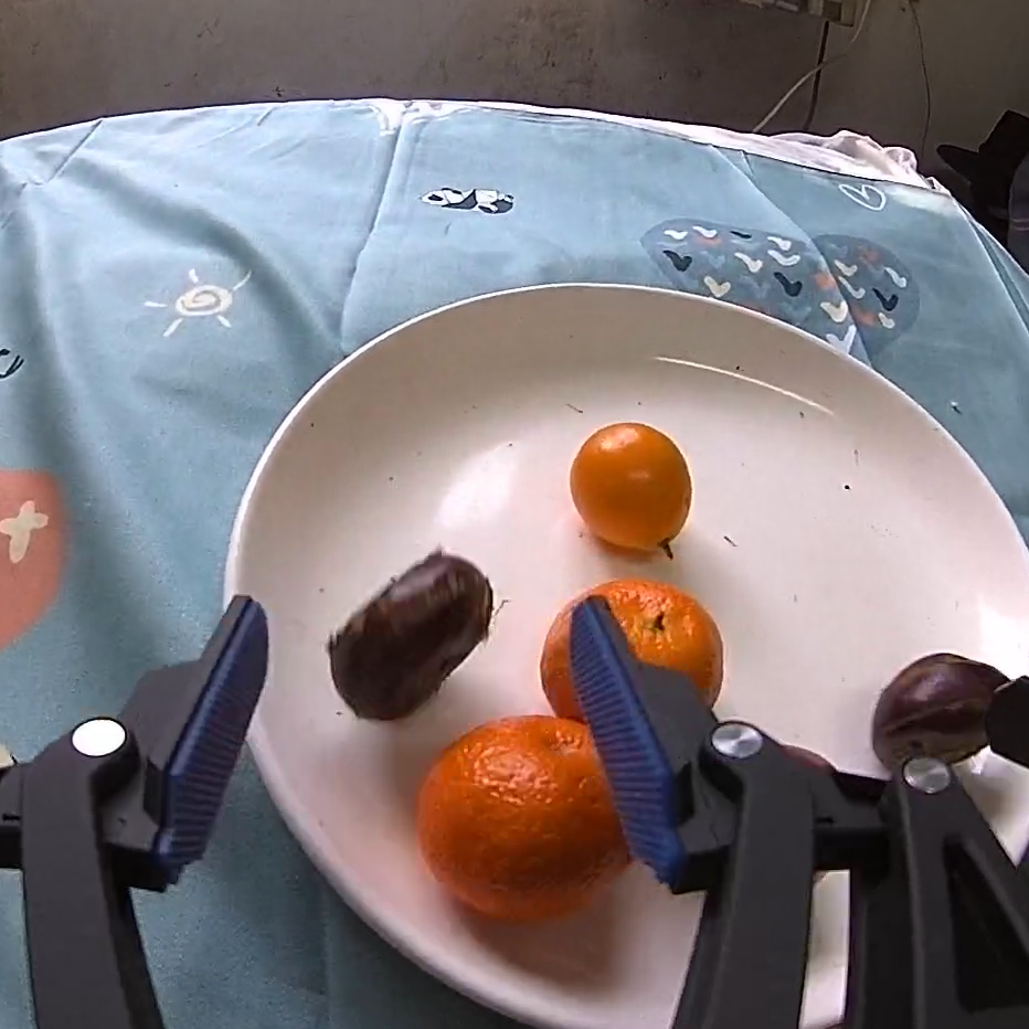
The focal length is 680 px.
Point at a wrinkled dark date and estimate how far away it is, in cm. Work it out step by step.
Position in the image: (393, 653)
Opposite edges: (346, 702), (478, 570)
Apparent size = sqrt((478 - 346)^2 + (702 - 570)^2) = 187 px
Actual size: about 4.1 cm
Depth = focal length * actual size / apparent size = 680 * 4.1 / 187 = 14.9 cm
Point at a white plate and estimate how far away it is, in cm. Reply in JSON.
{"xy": [847, 543], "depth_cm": 20.3}
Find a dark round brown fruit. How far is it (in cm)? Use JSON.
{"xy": [933, 708], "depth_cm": 12.2}
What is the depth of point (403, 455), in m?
0.218
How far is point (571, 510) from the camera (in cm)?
21.3
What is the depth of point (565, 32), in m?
0.840
